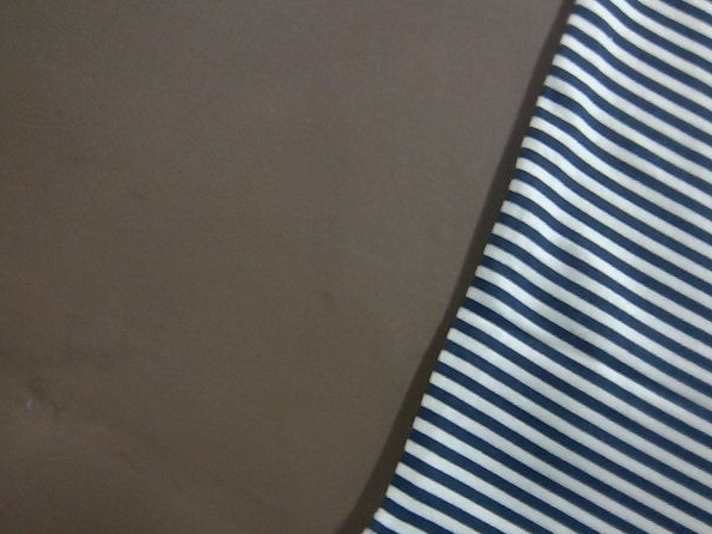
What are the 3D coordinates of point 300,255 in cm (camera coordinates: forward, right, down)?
(15.9, -1.6, -0.3)

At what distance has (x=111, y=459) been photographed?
15.6cm

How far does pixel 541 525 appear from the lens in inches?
5.78

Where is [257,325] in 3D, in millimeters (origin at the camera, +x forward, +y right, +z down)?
(158, -28, 17)

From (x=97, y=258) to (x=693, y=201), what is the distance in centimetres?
17.0

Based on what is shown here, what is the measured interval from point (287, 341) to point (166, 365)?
0.115 feet

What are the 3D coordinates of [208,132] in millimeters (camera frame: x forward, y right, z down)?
(164, -43, -39)

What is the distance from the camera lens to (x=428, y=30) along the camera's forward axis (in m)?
0.163

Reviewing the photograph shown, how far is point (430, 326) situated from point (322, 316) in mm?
31

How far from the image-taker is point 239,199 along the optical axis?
0.161 meters

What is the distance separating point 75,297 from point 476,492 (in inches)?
4.92

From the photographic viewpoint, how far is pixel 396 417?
154mm

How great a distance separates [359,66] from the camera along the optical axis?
0.163 m

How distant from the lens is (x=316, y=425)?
15.5 centimetres

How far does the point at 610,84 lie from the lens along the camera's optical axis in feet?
0.524

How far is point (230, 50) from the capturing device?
0.165 metres

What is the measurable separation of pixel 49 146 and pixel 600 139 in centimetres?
16.0

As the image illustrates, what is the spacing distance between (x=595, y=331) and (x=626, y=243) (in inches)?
1.04
